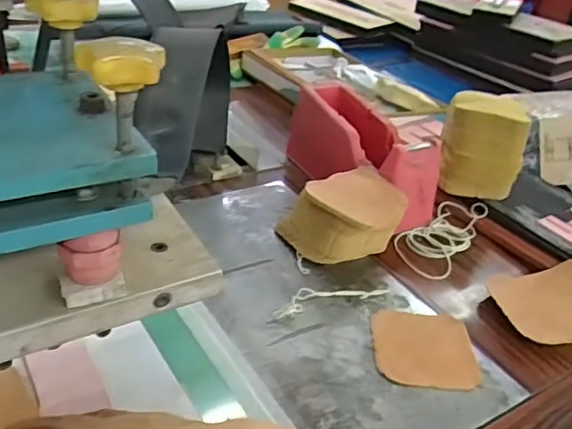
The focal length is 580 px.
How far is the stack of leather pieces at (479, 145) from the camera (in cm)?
65.3
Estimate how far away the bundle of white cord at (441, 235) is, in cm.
60.6
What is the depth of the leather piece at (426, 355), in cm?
46.2
